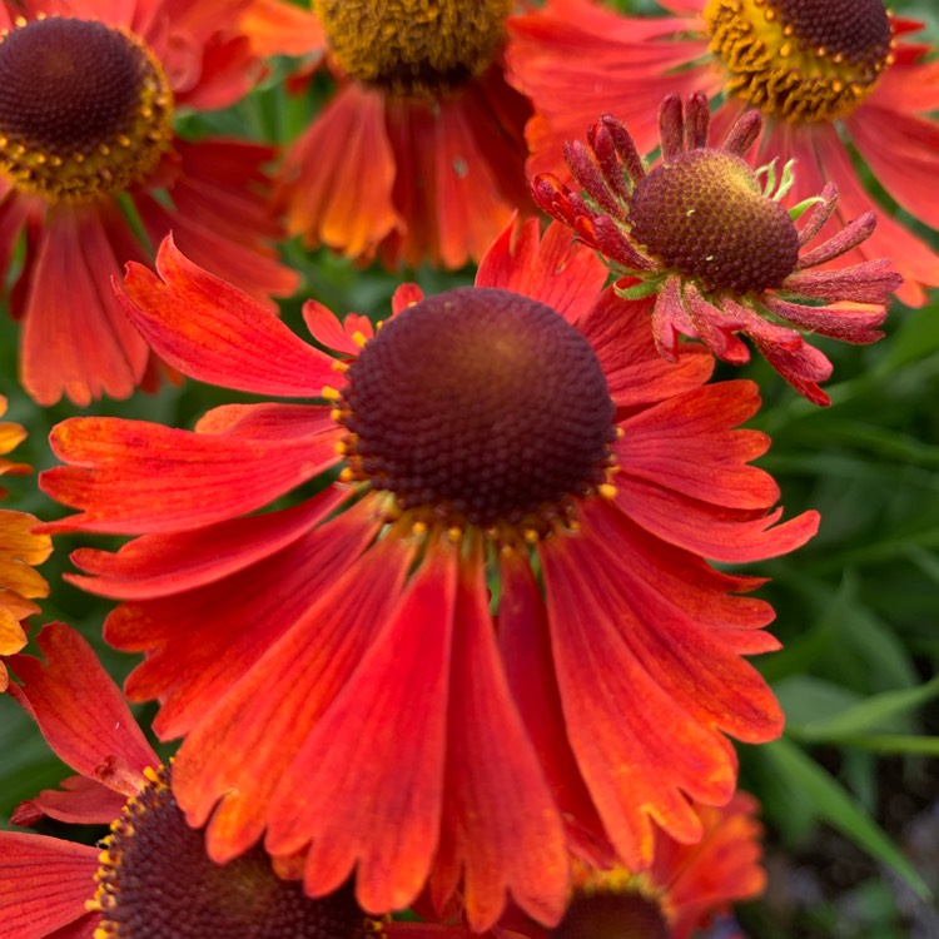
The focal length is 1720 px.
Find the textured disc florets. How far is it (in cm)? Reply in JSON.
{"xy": [478, 411], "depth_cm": 11.9}
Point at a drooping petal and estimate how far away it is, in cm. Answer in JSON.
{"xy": [495, 781], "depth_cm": 11.2}
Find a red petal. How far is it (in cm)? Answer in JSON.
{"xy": [379, 756], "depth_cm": 11.1}
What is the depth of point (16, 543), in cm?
13.3
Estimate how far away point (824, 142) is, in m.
0.171
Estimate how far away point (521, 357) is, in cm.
12.0
